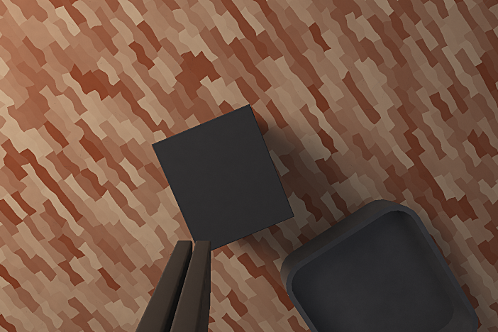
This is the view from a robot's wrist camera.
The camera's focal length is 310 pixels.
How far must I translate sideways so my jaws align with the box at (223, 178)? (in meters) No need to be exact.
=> 0.01 right
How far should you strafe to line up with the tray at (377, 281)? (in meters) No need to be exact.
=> 0.19 right
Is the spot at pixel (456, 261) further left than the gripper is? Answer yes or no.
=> No.
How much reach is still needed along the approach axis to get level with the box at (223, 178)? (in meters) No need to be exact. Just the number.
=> 0.16
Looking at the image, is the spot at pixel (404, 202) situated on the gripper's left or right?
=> right
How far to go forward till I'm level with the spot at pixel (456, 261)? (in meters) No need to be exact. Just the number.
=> 0.26
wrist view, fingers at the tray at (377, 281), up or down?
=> down
